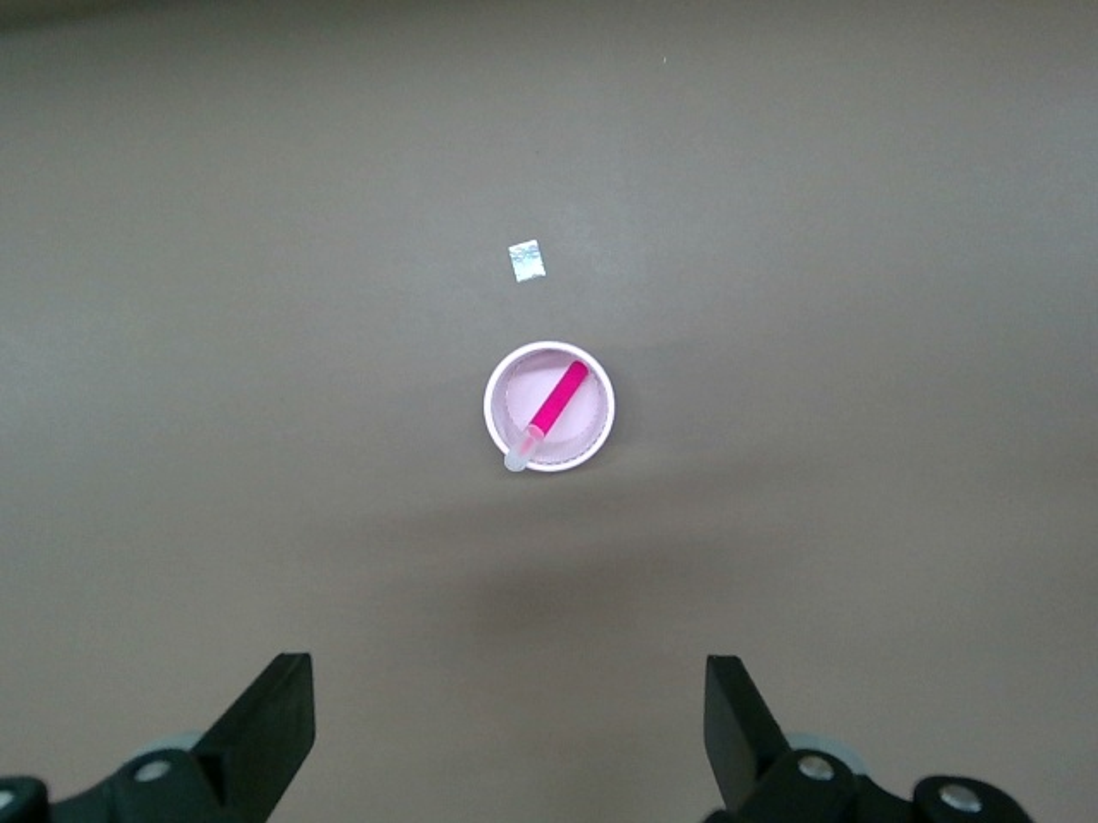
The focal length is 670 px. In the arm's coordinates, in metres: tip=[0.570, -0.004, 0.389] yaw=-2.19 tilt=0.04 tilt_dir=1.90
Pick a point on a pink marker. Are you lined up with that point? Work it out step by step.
Pink marker: pixel (524, 450)
Going straight down, the gripper lands at: (552, 439)
Error right in the image ≈ -0.018 m
Error up in the image ≈ 0.002 m
Image right, in the arm's axes = (cos(yaw), sin(yaw)) = (cos(-2.19), sin(-2.19)) = (-0.580, -0.814)
Image up, in the arm's axes = (-sin(yaw), cos(yaw)) = (0.814, -0.580)
Move = error right × image right + error up × image up = -0.018 × (-0.580, -0.814) + 0.002 × (0.814, -0.580) = (0.012, 0.013) m
Goal = tip + move = (0.570, -0.004) + (0.012, 0.013) = (0.582, 0.009) m
Distance to move = √(0.012² + 0.013²) = 0.018 m
Lined up (within 0.02 m)? 0.018 < 0.02, so yes
